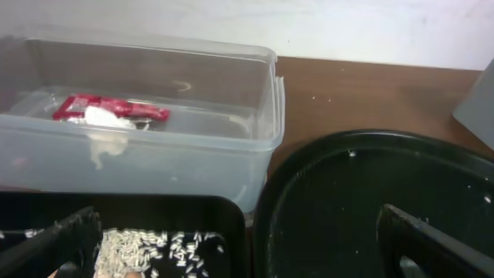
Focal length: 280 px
What is the projected distance from the fingertips to the red wrapper along the approach direction? Use mm. Tell me briefly.
About 277 mm.
left or right of the gripper, the red wrapper? Tell me briefly.
Looks like left.
